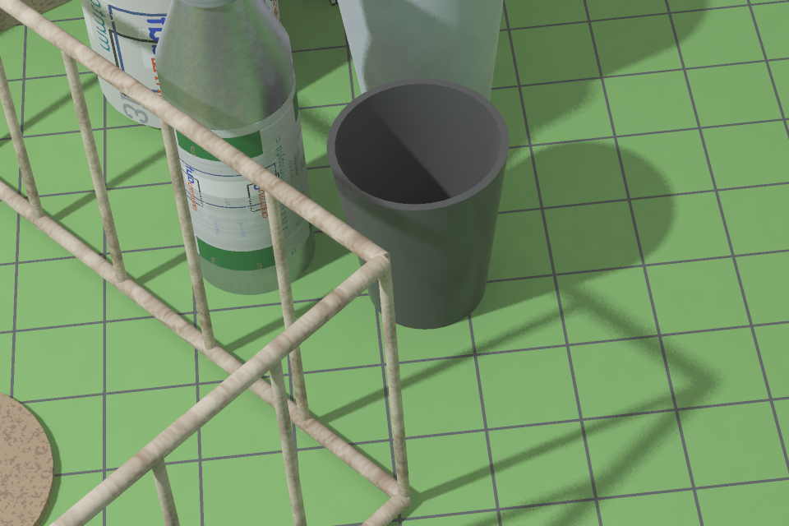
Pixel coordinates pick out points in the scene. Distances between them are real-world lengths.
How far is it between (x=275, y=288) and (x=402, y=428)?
0.127m

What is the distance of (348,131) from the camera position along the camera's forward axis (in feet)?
2.533

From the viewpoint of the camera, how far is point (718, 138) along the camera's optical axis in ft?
2.824

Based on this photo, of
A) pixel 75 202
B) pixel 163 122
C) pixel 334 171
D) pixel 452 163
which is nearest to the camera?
pixel 163 122

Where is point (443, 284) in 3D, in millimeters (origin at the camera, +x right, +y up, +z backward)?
(18, -8, -778)

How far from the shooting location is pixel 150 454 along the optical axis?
1.971 feet

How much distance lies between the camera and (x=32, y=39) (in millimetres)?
923

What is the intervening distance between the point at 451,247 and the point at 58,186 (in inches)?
7.64

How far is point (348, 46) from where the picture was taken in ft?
2.982

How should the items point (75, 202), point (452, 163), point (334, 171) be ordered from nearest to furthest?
1. point (334, 171)
2. point (452, 163)
3. point (75, 202)

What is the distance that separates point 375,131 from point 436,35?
0.052 meters

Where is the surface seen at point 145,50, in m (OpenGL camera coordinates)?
(-0.102, 0.086, -0.839)

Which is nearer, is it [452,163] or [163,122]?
[163,122]

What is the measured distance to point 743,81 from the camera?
0.882 m

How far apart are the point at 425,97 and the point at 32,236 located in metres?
0.180

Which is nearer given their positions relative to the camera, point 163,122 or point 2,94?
point 163,122

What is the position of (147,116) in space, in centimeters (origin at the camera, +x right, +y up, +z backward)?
(-10.4, 6.2, -87.1)

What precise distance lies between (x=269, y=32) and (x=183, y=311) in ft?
0.440

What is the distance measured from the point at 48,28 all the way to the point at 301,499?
18.8 cm

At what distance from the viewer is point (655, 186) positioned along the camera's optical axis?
33.28 inches

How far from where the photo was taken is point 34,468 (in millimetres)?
765

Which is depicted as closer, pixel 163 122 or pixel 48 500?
pixel 163 122

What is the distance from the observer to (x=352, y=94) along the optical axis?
889mm
